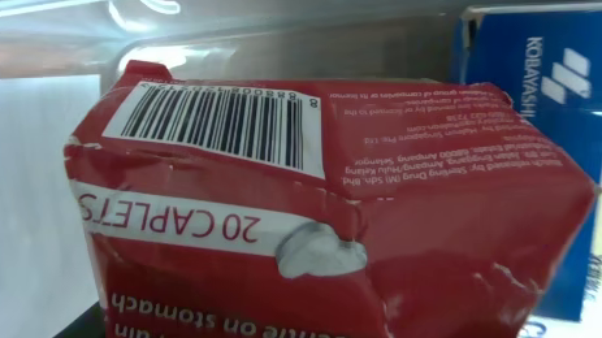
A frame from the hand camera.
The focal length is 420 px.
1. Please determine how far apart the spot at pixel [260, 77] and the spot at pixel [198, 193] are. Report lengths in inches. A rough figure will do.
4 inches
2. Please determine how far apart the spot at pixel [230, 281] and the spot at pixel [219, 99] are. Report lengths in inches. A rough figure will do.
1 inch
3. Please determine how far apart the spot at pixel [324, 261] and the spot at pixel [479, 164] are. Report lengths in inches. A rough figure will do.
1 inch
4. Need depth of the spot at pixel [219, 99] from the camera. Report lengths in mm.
68 millimetres
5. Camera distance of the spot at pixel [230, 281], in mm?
54 millimetres
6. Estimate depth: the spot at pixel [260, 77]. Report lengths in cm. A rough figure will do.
14 centimetres
